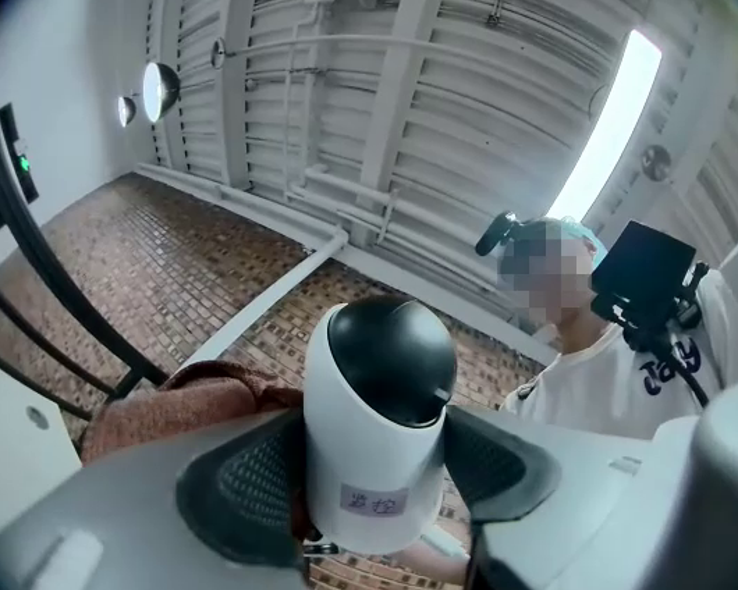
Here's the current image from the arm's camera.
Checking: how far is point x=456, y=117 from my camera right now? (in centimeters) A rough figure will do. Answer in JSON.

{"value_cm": 121}

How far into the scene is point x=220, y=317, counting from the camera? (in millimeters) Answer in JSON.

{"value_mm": 1172}

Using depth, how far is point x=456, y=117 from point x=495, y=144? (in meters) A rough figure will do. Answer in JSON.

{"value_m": 0.34}

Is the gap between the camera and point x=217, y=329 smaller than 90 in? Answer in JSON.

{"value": true}

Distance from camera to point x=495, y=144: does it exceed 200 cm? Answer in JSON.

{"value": false}

